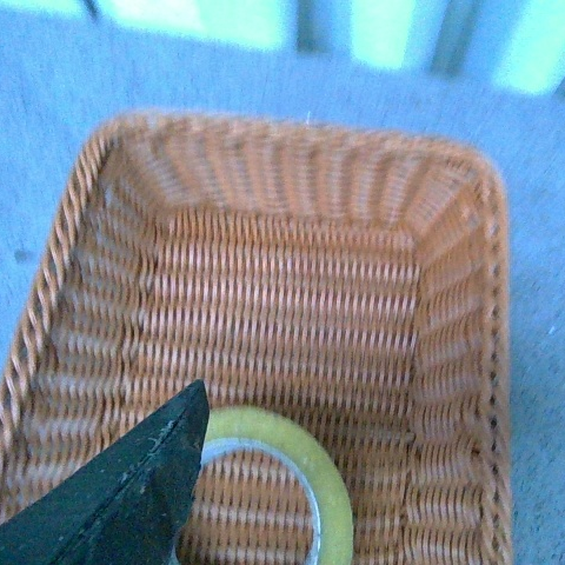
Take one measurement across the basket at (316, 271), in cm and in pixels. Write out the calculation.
True size ≈ 23.4 cm
Edge pixels: (21, 320), (507, 356)
Size in the image = sqrt((507 - 21)^2 + (356 - 320)^2) = 487 px
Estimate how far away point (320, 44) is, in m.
0.39
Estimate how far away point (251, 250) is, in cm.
30.5
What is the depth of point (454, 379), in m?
0.24
